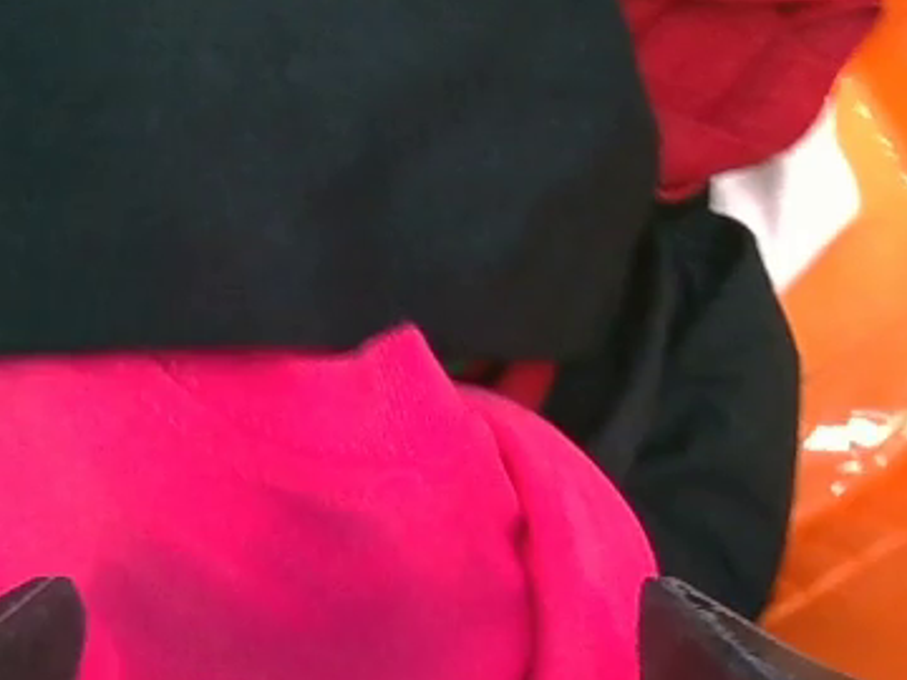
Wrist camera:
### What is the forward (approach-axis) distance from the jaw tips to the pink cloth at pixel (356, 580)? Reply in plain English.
The approach-axis offset between the TCP and the pink cloth at pixel (356, 580) is 2.6 cm.

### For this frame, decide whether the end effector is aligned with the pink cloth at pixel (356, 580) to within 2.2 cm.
No.

